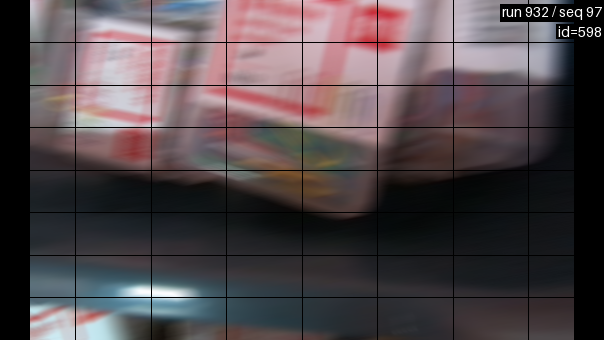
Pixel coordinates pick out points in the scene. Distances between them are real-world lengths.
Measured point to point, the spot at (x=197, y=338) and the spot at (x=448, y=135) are 0.093 metres apart.
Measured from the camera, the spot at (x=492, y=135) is 0.070 metres away.
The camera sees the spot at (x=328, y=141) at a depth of 0.066 metres.
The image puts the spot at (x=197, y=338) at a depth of 0.080 metres.
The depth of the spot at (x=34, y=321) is 0.076 metres.
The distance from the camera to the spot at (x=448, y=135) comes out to 0.071 metres.
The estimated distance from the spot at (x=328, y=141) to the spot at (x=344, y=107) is 0.008 metres.
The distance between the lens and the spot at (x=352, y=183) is 0.070 metres.
